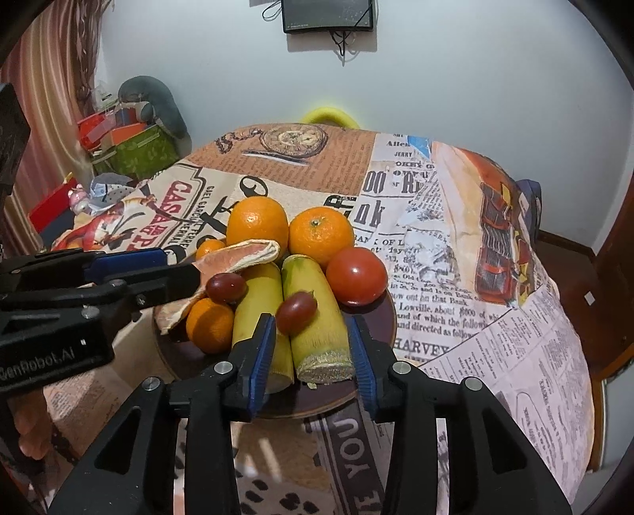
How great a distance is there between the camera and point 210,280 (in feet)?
0.49

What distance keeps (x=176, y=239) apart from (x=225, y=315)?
0.17 meters

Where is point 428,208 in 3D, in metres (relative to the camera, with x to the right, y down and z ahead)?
(0.150, -0.068, 0.280)

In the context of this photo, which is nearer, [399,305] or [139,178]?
[399,305]

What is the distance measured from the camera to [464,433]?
0.160ft

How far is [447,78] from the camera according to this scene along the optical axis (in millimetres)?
727

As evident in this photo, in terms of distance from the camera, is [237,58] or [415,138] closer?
[415,138]

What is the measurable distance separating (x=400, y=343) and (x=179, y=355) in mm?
160

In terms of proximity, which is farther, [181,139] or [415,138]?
[181,139]

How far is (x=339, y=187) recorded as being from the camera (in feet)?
1.13

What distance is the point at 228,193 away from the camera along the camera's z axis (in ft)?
1.13

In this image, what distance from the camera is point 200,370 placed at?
137 millimetres

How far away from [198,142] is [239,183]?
1.26m

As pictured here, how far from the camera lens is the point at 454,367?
14.9cm

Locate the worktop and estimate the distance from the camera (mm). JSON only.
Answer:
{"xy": [495, 317], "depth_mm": 171}

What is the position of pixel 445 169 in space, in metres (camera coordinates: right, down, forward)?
(0.212, -0.145, 0.322)

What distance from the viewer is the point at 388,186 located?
13.04 inches

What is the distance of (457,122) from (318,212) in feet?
3.67
